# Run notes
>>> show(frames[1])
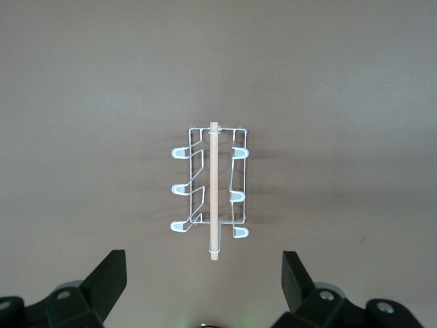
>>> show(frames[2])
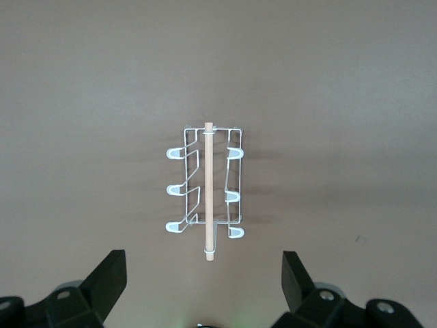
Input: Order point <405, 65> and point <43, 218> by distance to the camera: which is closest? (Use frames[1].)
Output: Point <405, 65>.
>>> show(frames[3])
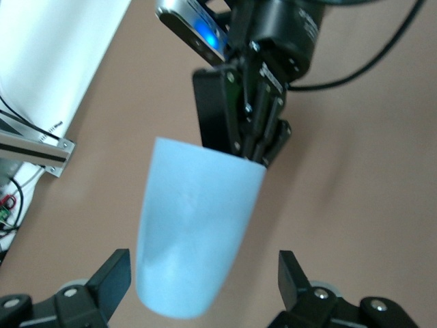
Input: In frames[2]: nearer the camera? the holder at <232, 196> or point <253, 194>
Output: The holder at <232, 196>.
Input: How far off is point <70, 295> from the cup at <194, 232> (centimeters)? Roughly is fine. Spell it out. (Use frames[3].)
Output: Eight centimetres.
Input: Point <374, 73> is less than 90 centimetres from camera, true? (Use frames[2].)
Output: Yes.
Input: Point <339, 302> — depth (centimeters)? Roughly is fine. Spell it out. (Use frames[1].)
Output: Ten centimetres.
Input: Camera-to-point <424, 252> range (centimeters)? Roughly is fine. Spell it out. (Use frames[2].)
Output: Sixty-five centimetres.
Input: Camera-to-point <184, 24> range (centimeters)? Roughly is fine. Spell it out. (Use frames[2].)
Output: Fifty-eight centimetres.
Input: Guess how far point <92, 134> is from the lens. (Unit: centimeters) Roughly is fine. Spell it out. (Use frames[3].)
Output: Fifty-six centimetres.
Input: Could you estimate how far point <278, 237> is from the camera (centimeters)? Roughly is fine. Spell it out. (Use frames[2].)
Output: Sixty-six centimetres.
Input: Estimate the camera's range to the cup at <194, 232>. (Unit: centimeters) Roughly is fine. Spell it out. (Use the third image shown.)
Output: Seventeen centimetres.
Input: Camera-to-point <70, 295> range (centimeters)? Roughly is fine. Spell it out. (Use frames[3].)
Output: Ten centimetres.
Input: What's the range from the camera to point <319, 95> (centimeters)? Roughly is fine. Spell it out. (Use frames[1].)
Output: Sixty centimetres.
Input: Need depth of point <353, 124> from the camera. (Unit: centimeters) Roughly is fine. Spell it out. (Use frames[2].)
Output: Sixty-one centimetres.
